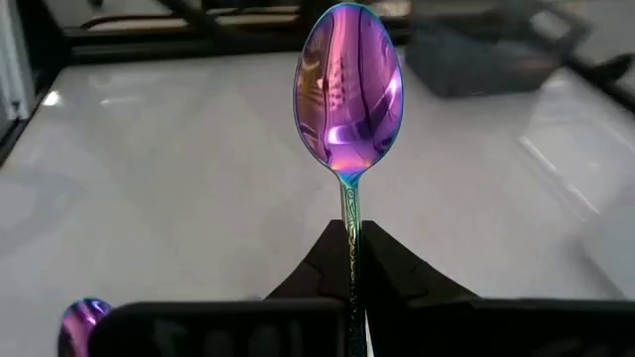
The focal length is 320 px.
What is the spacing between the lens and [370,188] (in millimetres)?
312

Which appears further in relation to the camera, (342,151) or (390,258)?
(342,151)

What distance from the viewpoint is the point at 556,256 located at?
10.67 inches

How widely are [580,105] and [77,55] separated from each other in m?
0.68

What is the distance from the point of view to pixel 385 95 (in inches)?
3.84

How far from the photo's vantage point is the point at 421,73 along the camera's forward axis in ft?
1.46

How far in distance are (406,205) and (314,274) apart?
0.24m

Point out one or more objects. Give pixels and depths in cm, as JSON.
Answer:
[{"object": "iridescent purple spoon", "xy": [349, 89], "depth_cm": 9.7}]

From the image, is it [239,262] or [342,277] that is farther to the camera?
[239,262]

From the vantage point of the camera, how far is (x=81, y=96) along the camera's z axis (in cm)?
38.8

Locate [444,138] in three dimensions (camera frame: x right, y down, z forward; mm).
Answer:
(140, -48, 370)

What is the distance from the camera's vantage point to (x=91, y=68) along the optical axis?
1.405ft

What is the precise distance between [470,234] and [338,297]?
10.17 inches

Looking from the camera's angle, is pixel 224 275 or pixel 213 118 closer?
pixel 224 275

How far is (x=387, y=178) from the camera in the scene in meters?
0.32

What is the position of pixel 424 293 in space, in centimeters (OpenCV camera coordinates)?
(2.0, 2.2, 6.2)

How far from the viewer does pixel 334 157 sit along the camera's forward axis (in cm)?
10.0

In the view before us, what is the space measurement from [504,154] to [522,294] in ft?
0.55
